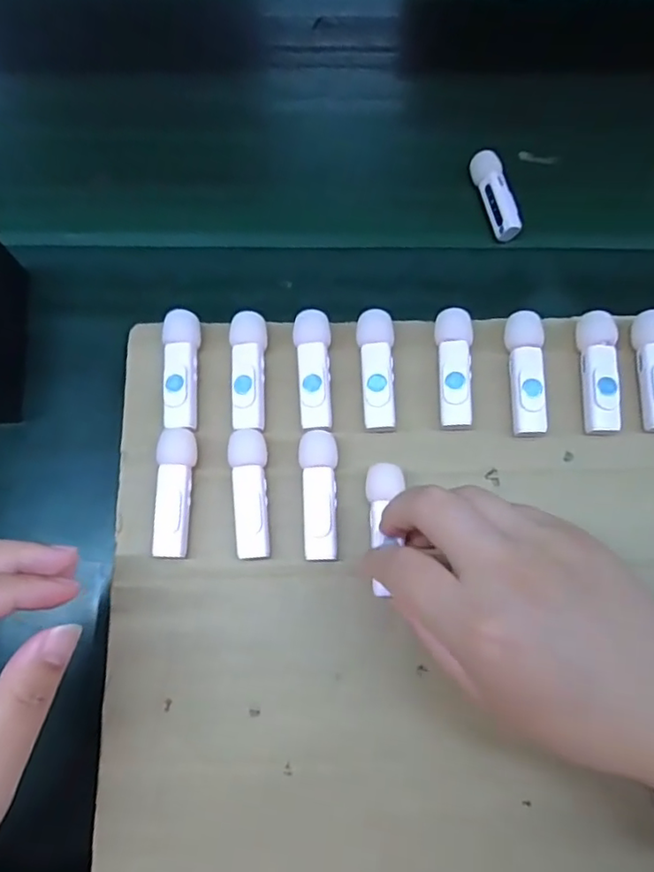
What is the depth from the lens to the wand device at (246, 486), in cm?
29.2
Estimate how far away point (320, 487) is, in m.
0.282
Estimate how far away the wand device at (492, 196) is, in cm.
39.4
